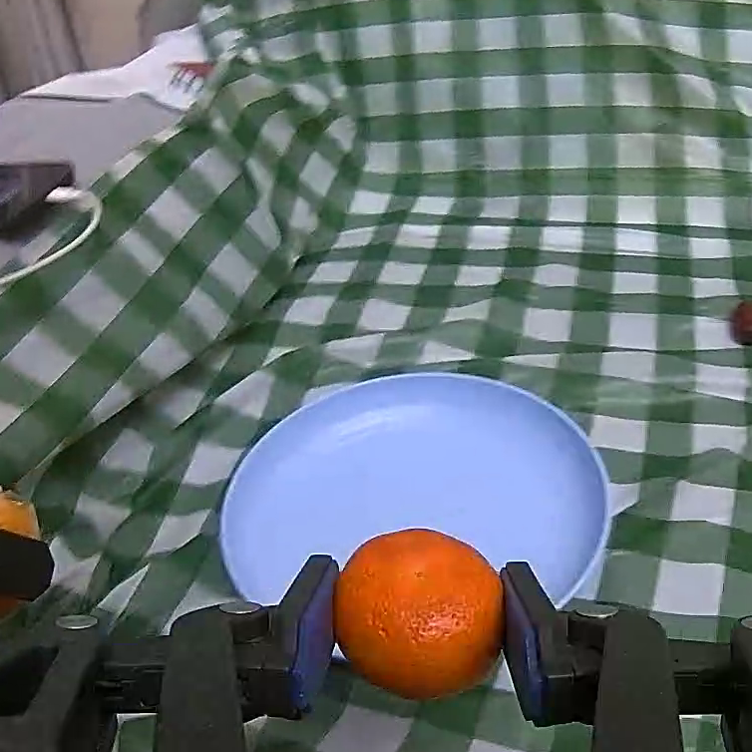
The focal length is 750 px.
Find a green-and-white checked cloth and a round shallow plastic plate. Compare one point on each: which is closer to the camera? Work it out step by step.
Green-and-white checked cloth: at (584, 55), depth ~ 62.2 cm
Round shallow plastic plate: at (479, 460), depth ~ 42.0 cm
Comparison: 42.0 < 62.2
Closer: round shallow plastic plate
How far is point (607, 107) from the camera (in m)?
0.63
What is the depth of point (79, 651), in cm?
8.2
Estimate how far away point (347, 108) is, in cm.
69.8
